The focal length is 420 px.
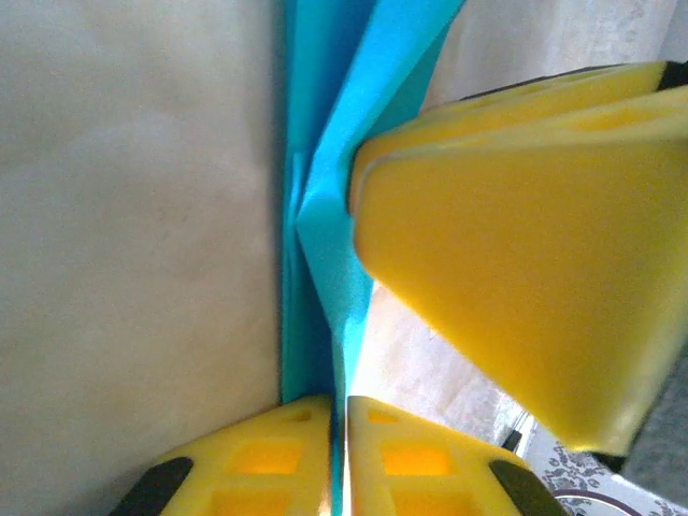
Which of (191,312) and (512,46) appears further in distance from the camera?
(512,46)

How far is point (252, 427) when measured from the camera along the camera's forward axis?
0.07 metres

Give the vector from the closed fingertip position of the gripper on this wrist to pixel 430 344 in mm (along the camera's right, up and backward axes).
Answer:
(32, 6, -53)

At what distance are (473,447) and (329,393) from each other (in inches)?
1.24

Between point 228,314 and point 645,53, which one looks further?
point 645,53

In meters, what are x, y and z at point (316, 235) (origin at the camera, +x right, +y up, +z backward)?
(-0.003, 0.004, -0.069)

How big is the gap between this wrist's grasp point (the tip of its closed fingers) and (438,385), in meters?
0.09

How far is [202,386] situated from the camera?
67 mm

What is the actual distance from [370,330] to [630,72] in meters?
0.08

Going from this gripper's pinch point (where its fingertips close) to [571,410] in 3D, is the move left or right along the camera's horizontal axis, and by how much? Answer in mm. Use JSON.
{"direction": "right", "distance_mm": 23}

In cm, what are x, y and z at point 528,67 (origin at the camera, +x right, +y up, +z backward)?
(6.3, 6.4, -13.8)

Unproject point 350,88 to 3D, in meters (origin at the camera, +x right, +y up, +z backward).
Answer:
(0.002, 0.024, -0.058)

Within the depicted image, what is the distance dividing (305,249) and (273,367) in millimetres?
25

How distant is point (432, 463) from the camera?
2.78 inches

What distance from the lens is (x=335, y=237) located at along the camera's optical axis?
72mm

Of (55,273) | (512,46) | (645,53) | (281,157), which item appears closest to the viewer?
(55,273)

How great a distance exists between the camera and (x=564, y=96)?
0.244ft

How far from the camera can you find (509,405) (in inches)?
13.94

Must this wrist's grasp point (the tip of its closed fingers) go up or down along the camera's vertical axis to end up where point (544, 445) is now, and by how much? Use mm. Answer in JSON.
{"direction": "down", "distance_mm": 249}

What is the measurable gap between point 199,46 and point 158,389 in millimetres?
46

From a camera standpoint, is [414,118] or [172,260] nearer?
[172,260]

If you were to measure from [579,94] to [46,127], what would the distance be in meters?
0.08

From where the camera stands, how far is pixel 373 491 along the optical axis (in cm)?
5.6

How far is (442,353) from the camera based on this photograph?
161 mm

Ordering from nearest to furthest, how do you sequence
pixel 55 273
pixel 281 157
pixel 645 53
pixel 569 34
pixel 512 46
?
1. pixel 55 273
2. pixel 281 157
3. pixel 512 46
4. pixel 569 34
5. pixel 645 53

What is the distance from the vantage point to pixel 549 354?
43mm

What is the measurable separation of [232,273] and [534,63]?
132mm
